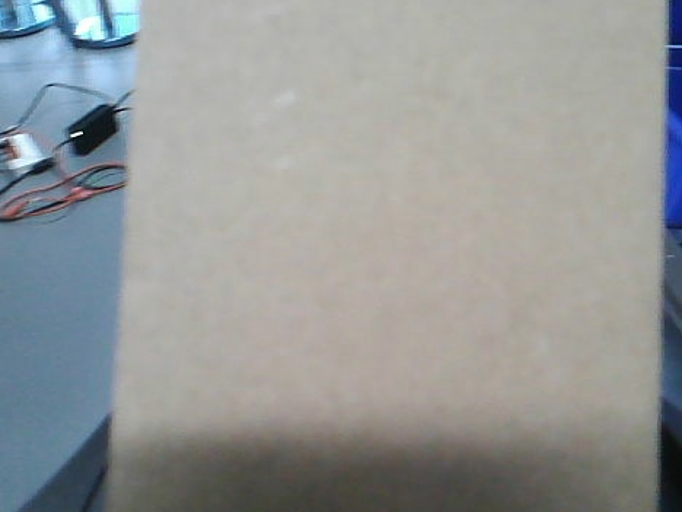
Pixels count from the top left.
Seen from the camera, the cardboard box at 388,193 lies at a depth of 7.4 cm.
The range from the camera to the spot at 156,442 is 7.5 cm.
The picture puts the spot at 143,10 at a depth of 7.5 cm.
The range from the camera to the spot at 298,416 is 7.4 cm.
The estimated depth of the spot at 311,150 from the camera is 7.5 cm.
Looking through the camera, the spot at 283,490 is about 7.4 cm away.
